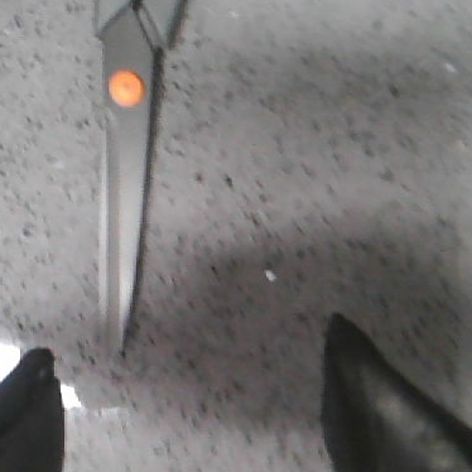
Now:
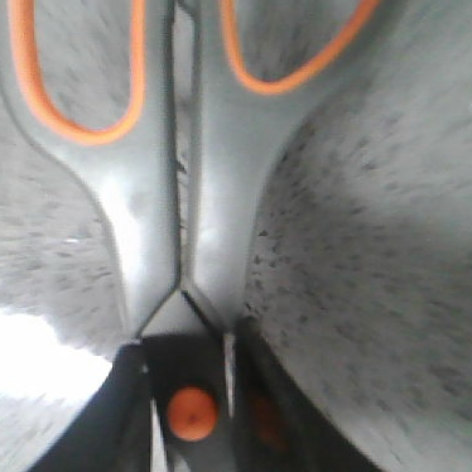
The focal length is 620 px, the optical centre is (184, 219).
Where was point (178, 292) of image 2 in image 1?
moved
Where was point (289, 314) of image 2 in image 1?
[215, 91]
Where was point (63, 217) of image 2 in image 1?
out of view
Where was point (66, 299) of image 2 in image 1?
out of view
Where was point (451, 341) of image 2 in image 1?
[365, 106]
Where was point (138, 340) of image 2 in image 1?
moved
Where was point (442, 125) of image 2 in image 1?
out of view
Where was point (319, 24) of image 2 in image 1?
out of view
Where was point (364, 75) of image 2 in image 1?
out of view
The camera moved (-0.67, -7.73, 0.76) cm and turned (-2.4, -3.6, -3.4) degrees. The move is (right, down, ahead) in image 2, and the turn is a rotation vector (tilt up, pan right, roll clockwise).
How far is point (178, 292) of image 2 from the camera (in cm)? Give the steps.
Match in image 1: it moved, so can't triangulate
Depth by eye ≈ 10.6 cm
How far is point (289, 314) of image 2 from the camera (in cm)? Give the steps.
Match in image 1: (215, 91)
Lens distortion: small
Corrected for the turn = (215, 91) rotated by (2.4, 3.6, 3.4) degrees = (263, 66)
Shift in y = 66 - 314 = -248 px
Pixels from centre = 66 - 219 = -153 px
Depth = (focal length · move down - pixels from centre · move ahead) / shift = (620 · (-7.73) - (-153) · 0.76) / (-248) = (-4792.6 - (-116.28)) / (-248) = -4676.32 / (-248) = 18.9 cm
